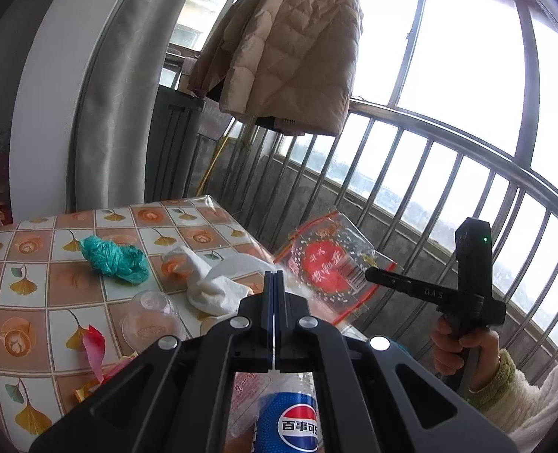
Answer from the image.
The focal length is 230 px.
In this picture, how far from the camera is the spot at pixel (x=130, y=110)? Report lengths in cm. Digits only.
=> 60.8
Compute the depth of the spot at pixel (x=97, y=346) in camera coordinates. Report lengths in cm. Digits only.
=> 16.2
How far does the spot at pixel (x=94, y=276) lie from the point of view of this shot? Report lengths in cm. Digits only.
=> 25.9
What's the camera's distance to the spot at pixel (x=272, y=127)? Report lengths in cm. Digits only.
=> 100.6
Please report the distance between the lens and the spot at pixel (x=111, y=127). Report lengths in cm. Digits only.
=> 56.1
Farther one, the spot at pixel (x=260, y=362) or the spot at pixel (x=294, y=40)?
=> spot at pixel (x=294, y=40)
What is the direct line distance between the spot at pixel (x=294, y=40) and the spot at pixel (x=272, y=127)? Report lengths in cm. Digits only.
=> 42.9
